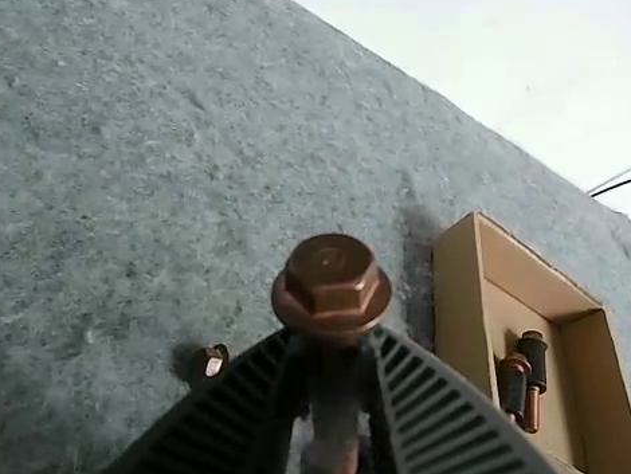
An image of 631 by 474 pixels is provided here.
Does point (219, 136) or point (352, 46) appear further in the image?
point (352, 46)

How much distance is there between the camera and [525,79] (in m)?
0.554

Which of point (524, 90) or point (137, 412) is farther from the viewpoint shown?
point (524, 90)

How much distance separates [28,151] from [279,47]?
212 millimetres

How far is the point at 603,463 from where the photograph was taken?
0.379m

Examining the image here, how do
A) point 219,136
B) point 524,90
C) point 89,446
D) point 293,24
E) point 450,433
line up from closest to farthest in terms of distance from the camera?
point 450,433 → point 89,446 → point 219,136 → point 293,24 → point 524,90

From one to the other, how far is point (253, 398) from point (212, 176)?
0.707ft

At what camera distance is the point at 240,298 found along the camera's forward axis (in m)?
0.277

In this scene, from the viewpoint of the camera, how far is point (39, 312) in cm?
21.8

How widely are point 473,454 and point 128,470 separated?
0.051 m

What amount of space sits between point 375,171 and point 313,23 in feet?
0.449

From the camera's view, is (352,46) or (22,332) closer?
(22,332)

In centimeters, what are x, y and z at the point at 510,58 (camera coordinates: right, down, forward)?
(17.3, -15.8, 53.3)

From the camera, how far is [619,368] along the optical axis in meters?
0.406

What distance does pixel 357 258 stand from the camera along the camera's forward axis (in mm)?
105

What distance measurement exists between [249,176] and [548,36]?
0.336 m

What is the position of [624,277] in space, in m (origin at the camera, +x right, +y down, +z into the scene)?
(0.329, 0.043, 0.626)

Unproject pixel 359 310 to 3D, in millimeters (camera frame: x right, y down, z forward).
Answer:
(8, 13, 106)

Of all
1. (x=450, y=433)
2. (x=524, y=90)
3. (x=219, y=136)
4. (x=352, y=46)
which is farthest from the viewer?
(x=524, y=90)

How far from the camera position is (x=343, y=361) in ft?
0.371

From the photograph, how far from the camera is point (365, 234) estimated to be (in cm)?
36.6

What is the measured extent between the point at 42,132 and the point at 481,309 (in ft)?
0.763

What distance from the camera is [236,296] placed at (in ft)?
0.909
